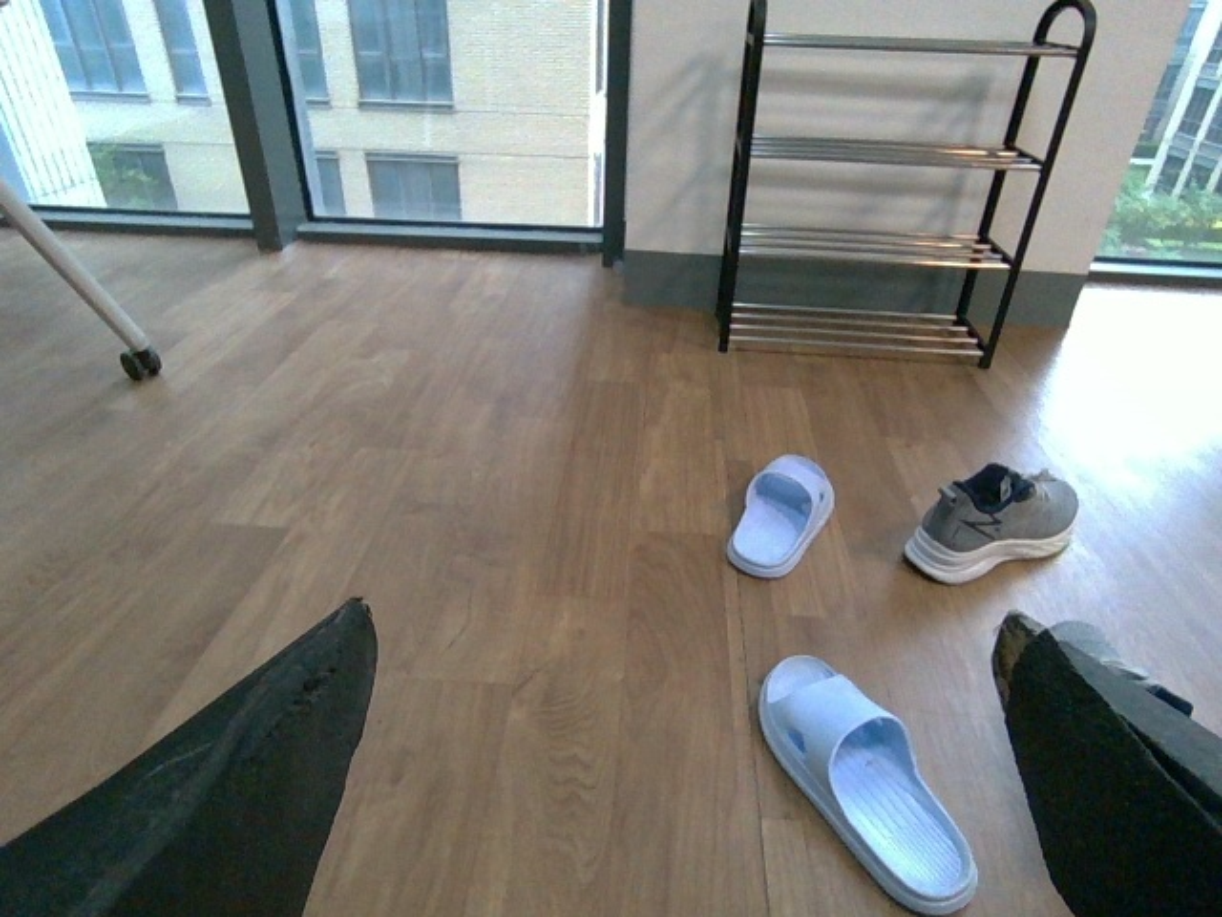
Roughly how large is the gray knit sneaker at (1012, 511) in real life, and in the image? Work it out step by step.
Physical span: about 22.0 cm
Opposite edges: (905, 546), (1074, 492)
Apparent span = sqrt((1074 - 905)^2 + (546 - 492)^2) = 177 px
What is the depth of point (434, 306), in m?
1.629
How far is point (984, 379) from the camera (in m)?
1.330
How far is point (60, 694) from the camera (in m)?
0.716
